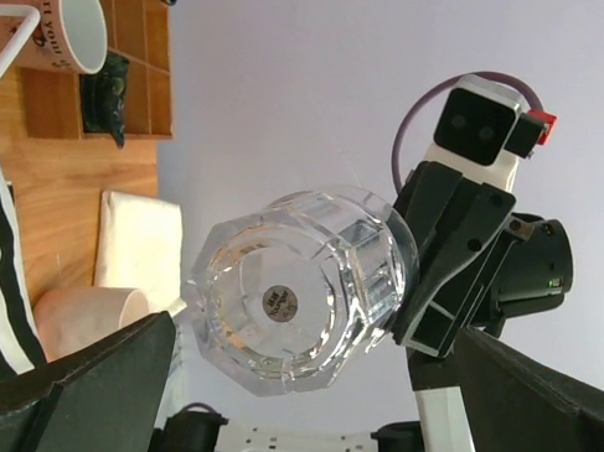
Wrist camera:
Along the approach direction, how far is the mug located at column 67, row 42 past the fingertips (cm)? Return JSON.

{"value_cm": 25.3}

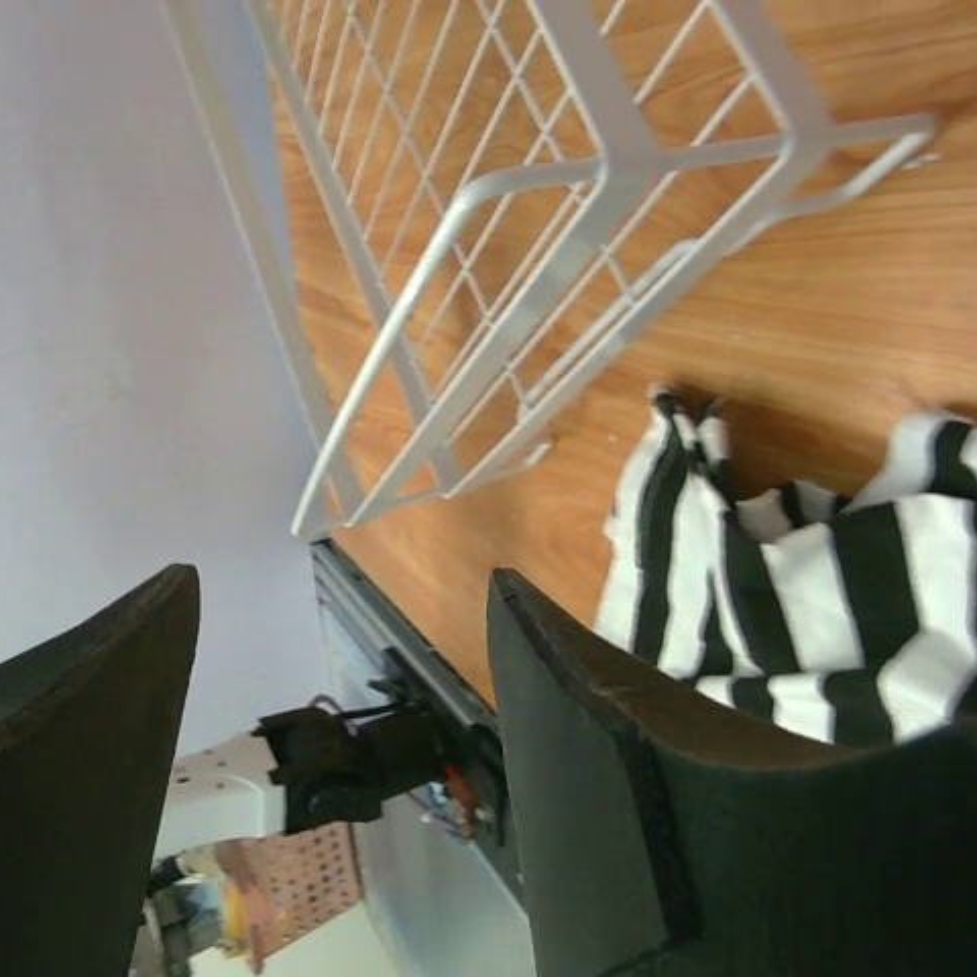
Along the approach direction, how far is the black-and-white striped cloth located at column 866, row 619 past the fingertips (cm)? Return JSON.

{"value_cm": 4.4}

